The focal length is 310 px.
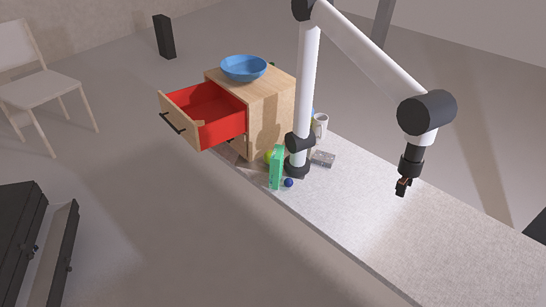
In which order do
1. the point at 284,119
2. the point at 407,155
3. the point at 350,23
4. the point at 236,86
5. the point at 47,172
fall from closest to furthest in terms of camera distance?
the point at 407,155 → the point at 350,23 → the point at 236,86 → the point at 284,119 → the point at 47,172

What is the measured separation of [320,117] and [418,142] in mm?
776

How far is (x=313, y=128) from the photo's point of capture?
56.74 inches

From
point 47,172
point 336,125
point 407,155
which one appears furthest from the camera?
point 336,125

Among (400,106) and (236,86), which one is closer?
(400,106)

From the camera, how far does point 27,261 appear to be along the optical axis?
4.646 ft

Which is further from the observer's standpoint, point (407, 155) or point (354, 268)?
point (354, 268)

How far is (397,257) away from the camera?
100.6 cm

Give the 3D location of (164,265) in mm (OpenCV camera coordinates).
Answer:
(-601, 624, 1711)

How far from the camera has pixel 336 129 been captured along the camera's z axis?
2788 millimetres

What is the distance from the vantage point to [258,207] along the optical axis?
205.8 cm

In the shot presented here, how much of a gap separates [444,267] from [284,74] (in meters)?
0.934

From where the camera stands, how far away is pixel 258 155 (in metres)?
1.339

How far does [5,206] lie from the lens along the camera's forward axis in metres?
1.471

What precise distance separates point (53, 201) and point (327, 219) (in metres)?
1.872

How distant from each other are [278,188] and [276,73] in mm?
505

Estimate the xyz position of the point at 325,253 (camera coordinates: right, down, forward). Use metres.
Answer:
(0.307, 0.590, 1.814)

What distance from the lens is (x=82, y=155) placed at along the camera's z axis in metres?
2.377

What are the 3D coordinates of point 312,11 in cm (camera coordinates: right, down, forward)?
(11.3, -40.4, 87.4)

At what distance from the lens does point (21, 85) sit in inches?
88.05

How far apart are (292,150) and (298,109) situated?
0.578 feet

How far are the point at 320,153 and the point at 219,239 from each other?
898 millimetres

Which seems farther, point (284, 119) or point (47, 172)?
point (47, 172)
